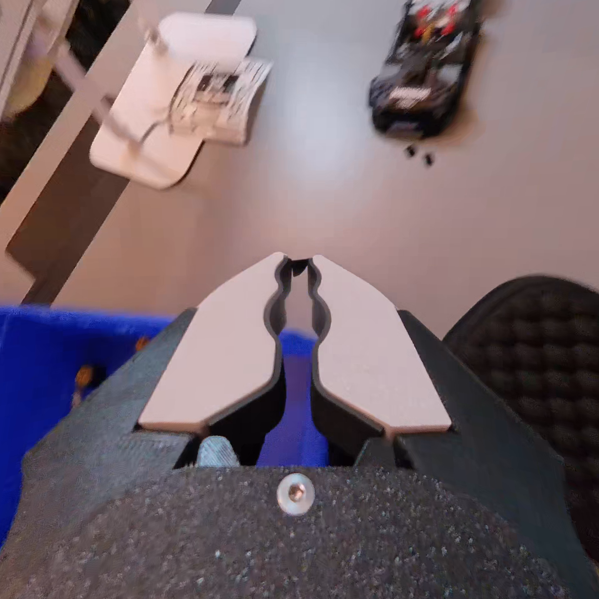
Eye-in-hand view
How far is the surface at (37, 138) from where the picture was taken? 1643 mm
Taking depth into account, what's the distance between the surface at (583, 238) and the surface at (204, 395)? 277 mm
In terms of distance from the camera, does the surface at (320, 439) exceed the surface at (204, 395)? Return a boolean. true
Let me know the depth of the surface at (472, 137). 253 mm
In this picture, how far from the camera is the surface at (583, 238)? 219 mm
